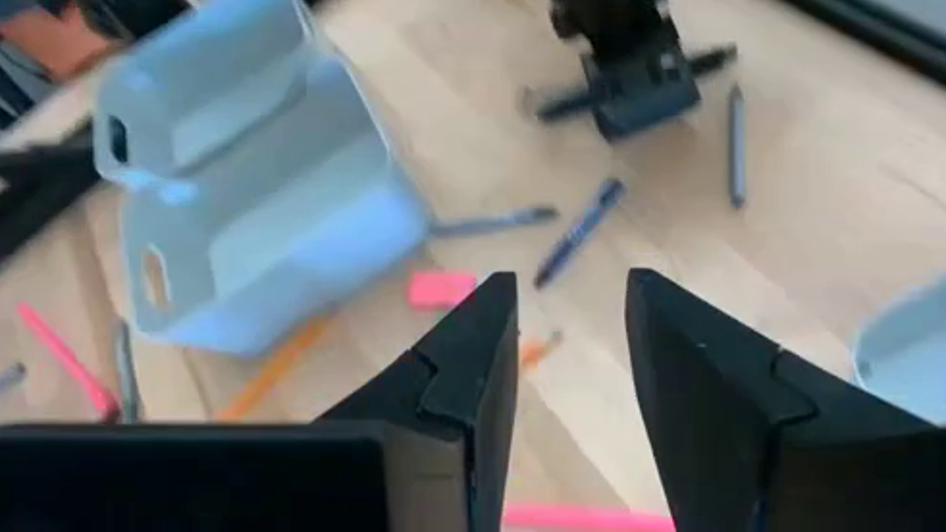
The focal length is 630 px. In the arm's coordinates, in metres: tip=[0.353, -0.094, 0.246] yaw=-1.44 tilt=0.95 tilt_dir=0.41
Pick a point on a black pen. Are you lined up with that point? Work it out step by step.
Black pen: at (611, 191)
Spot straight below the gripper: (709, 467)
Gap right in the picture ≈ -0.037 m
Gap up in the picture ≈ 0.166 m
Picture right, in the arm's axes = (cos(yaw), sin(yaw)) = (cos(-1.44), sin(-1.44)) = (0.130, -0.991)
Picture up, in the arm's axes = (-sin(yaw), cos(yaw)) = (0.991, 0.130)
Move = gap right * picture right + gap up * picture up = -0.037 * (0.130, -0.991) + 0.166 * (0.991, 0.130) = (0.160, 0.058) m
Target = tip + move = (0.353, -0.094) + (0.160, 0.058) = (0.513, -0.036) m
Length of the move = sqrt(0.160^2 + 0.058^2) = 0.170 m
Lined up (within 0.02 m)? 0.170 >= 0.02, so no
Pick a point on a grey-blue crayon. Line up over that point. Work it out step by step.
Grey-blue crayon: at (735, 91)
Spot straight below the gripper: (709, 467)
Gap right in the picture ≈ 0.051 m
Gap up in the picture ≈ 0.227 m
Picture right, in the arm's axes = (cos(yaw), sin(yaw)) = (cos(-1.44), sin(-1.44)) = (0.130, -0.991)
Picture up, in the arm's axes = (-sin(yaw), cos(yaw)) = (0.991, 0.130)
Move = gap right * picture right + gap up * picture up = 0.051 * (0.130, -0.991) + 0.227 * (0.991, 0.130) = (0.232, -0.021) m
Target = tip + move = (0.353, -0.094) + (0.232, -0.021) = (0.585, -0.115) m
Length of the move = sqrt(0.232^2 + (-0.021)^2) = 0.233 m
Lined up before moving (within 0.02 m)? 0.233 >= 0.02, so no
